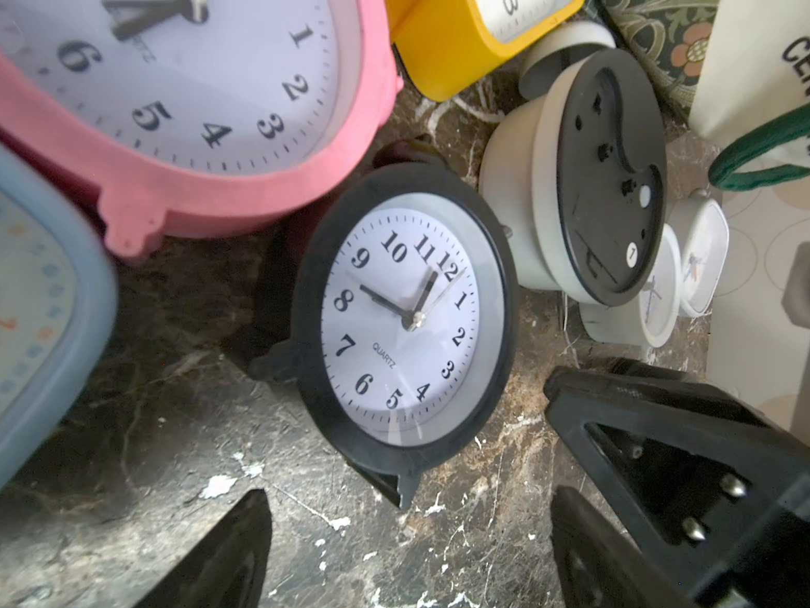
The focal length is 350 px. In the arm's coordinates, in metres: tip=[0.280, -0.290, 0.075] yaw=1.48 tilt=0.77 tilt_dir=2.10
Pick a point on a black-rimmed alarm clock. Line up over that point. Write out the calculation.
Black-rimmed alarm clock: at (412, 319)
Spot straight below the gripper: (367, 474)
Offset right in the image ≈ 0.028 m
Offset up in the image ≈ 0.045 m
Image right, in the arm's axes = (cos(yaw), sin(yaw)) = (cos(1.48), sin(1.48)) = (0.091, 0.996)
Image up, in the arm's axes = (-sin(yaw), cos(yaw)) = (-0.996, 0.091)
Move = offset right · image right + offset up · image up = 0.028 · (0.091, 0.996) + 0.045 · (-0.996, 0.091) = (-0.042, 0.032) m
Target = tip + move = (0.280, -0.290) + (-0.042, 0.032) = (0.238, -0.258) m
Length of the move = √((-0.042)² + 0.032²) = 0.053 m
Lined up before moving (within 0.02 m)? 0.053 ≥ 0.02, so no
